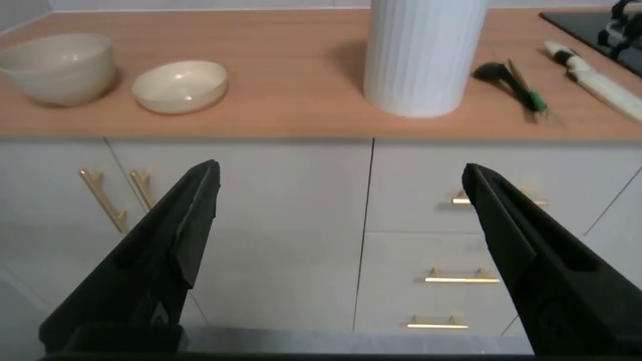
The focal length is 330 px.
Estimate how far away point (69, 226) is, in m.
0.63
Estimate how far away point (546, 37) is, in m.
0.64
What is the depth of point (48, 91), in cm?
42.2
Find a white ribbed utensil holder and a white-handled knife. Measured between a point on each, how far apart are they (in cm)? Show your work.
White ribbed utensil holder: pixel (423, 50), depth: about 36.8 cm
White-handled knife: pixel (592, 76), depth: about 49.6 cm
Offset across the image: about 29.9 cm
Depth offset = 49.6 - 36.8 = 12.8 cm
Total distance = sqrt(offset across the image^2 + depth offset^2) = sqrt(29.9^2 + 12.8^2) = 32.5 cm
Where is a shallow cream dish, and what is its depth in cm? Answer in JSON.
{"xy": [181, 85], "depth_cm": 50.2}
